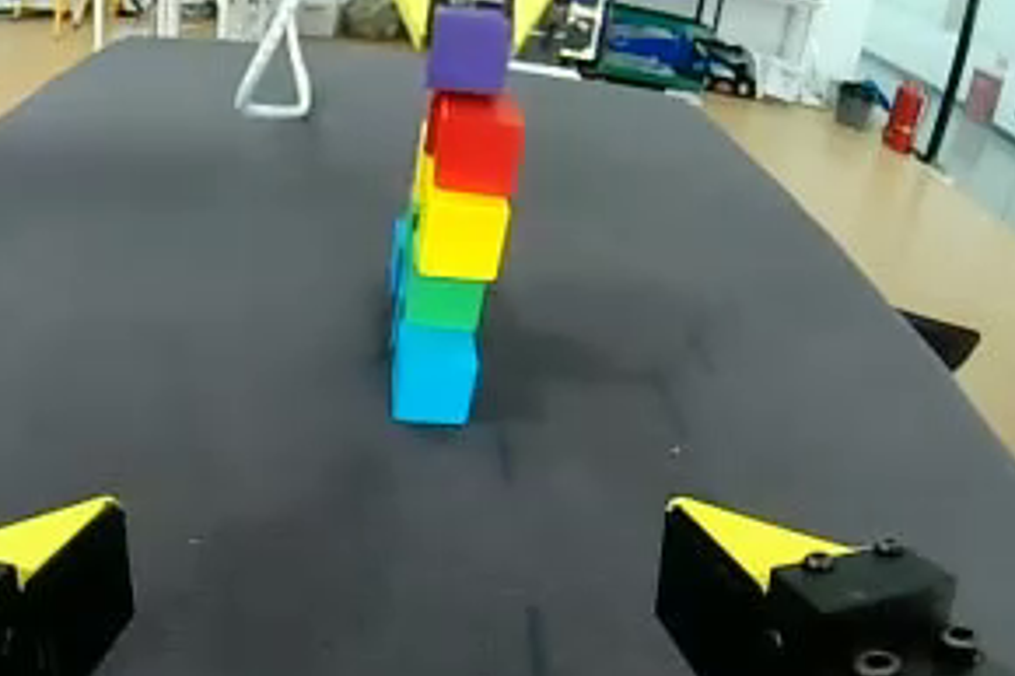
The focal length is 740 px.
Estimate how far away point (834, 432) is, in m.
0.313
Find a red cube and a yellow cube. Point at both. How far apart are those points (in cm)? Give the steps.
Red cube: pixel (474, 127), depth ≈ 26.8 cm
Yellow cube: pixel (463, 225), depth ≈ 27.7 cm
Difference in the image plane ≈ 3.6 cm
Depth difference = 27.7 - 26.8 = 0.9 cm
Distance = √(difference in the image plane² + depth difference²) = √(3.6² + 0.9²) = 3.7 cm
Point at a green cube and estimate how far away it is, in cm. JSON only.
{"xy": [435, 302], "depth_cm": 28.8}
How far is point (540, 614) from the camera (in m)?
0.217
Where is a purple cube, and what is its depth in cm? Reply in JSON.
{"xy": [474, 40], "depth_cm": 27.2}
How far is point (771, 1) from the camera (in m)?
4.391
